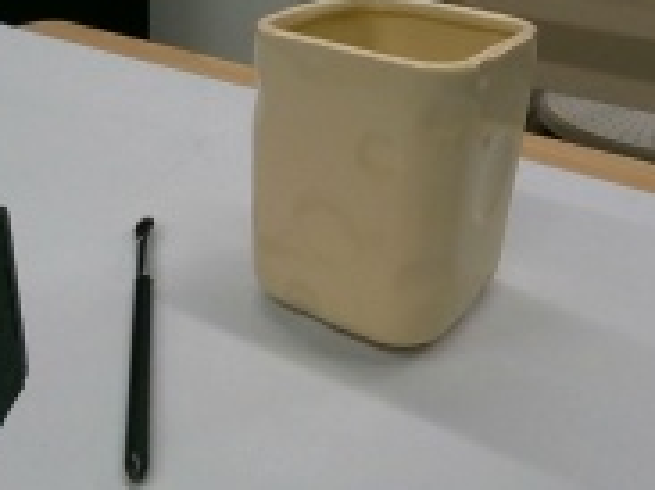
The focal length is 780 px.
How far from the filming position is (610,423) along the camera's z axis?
0.259 metres

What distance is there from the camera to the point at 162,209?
0.372 meters

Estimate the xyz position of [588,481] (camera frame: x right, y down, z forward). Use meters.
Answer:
(0.077, 0.069, 0.237)

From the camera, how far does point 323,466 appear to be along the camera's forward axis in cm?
23.6

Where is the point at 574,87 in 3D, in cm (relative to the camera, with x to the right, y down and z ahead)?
(47.5, -30.5, 149.4)

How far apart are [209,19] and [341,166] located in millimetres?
1652

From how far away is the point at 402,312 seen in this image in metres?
0.270

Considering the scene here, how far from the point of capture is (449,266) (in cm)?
26.7

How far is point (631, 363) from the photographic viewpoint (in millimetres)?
287

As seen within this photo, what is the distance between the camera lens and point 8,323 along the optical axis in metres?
0.086

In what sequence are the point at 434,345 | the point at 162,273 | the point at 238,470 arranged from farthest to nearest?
the point at 162,273, the point at 434,345, the point at 238,470

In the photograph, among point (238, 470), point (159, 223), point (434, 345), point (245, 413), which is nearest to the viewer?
point (238, 470)

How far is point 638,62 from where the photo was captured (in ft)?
4.618

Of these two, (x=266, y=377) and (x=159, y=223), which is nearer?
(x=266, y=377)

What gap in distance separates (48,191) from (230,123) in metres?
0.131

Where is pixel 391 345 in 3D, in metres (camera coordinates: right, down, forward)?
(0.022, 0.035, 0.279)

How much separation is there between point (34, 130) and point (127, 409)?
0.258 m

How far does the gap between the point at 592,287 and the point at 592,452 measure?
101 millimetres

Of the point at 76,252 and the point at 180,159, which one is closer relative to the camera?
the point at 76,252

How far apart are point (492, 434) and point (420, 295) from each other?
0.164 ft

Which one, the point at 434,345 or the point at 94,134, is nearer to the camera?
the point at 434,345

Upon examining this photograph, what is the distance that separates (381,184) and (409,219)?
0.050 ft

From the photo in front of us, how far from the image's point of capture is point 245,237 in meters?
0.352
